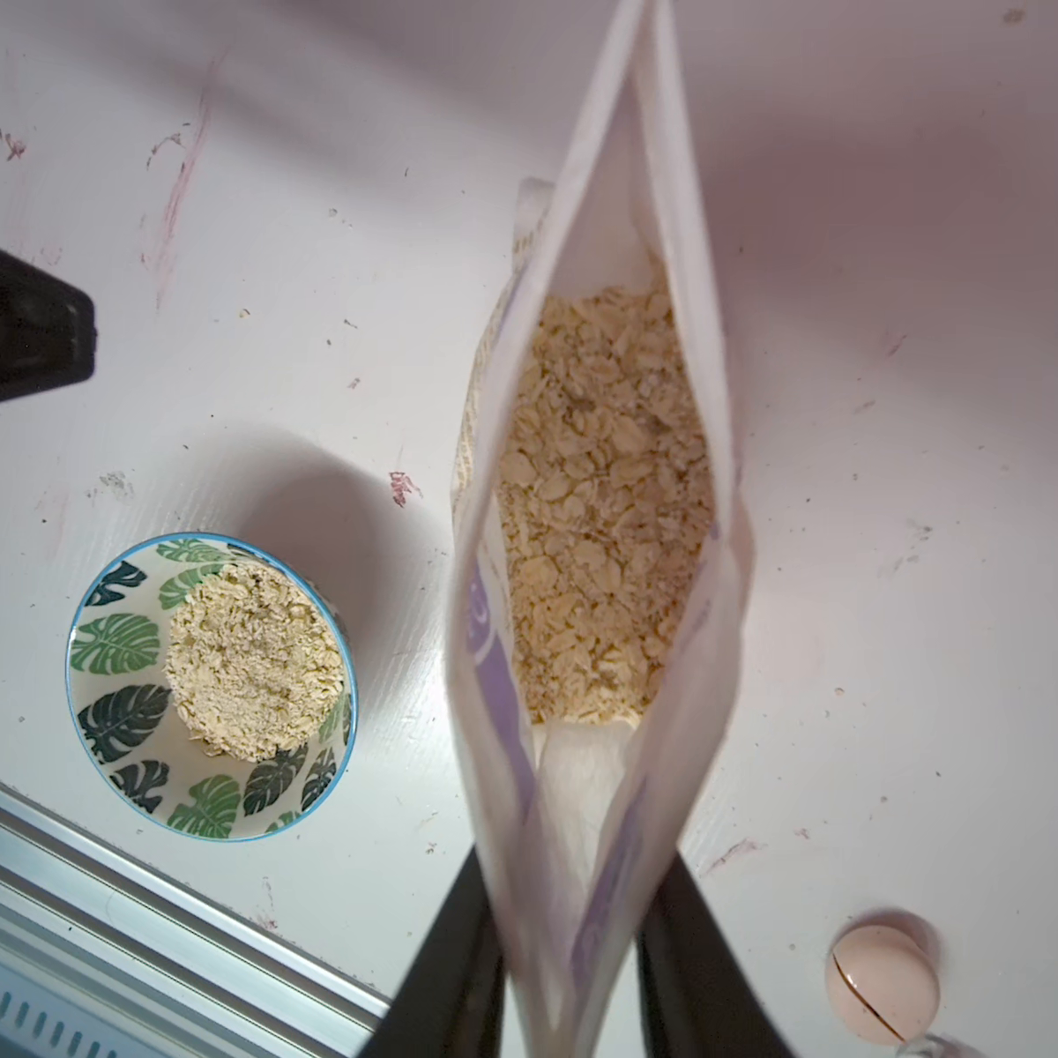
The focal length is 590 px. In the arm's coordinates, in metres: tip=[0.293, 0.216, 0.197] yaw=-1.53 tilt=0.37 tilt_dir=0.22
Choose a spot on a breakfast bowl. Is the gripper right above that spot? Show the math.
Breakfast bowl: at (119, 641)
Spot straight below the gripper: (568, 857)
Gap right in the image ~ -0.204 m
Gap up in the image ~ -0.014 m (as if seen from straight overhead; perspective puts the point's pixel above the landing spot)
Image right, in the arm's axes = (cos(yaw), sin(yaw)) = (cos(-1.53), sin(-1.53)) = (0.041, -0.999)
Image up, in the arm's axes = (-sin(yaw), cos(yaw)) = (0.999, 0.041)
Move = gap right * image right + gap up * image up = -0.204 * (0.041, -0.999) + (-0.014) * (0.999, 0.041) = (-0.022, 0.203) m
Goal = tip + move = (0.293, 0.216) + (-0.022, 0.203) = (0.271, 0.419) m
Distance to move = sqrt((-0.022)**2 + 0.203**2) = 0.204 m
Lined up (within 0.02 m)? 0.204 >= 0.02, so no
